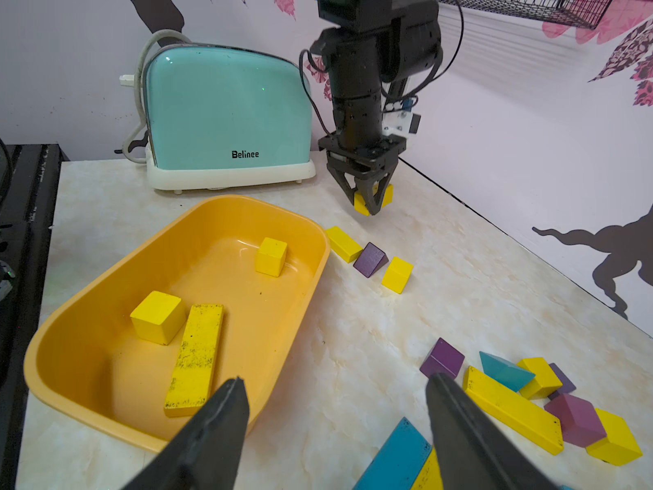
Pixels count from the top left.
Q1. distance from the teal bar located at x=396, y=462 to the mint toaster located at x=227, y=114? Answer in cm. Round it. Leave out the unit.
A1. 43

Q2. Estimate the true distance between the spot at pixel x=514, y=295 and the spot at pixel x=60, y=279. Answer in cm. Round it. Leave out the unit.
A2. 58

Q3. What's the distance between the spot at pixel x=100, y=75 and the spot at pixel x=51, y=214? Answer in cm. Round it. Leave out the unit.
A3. 24

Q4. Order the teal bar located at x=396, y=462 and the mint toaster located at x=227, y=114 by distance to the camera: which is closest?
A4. teal bar

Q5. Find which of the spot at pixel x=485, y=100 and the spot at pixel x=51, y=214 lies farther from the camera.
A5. spot at pixel x=485, y=100

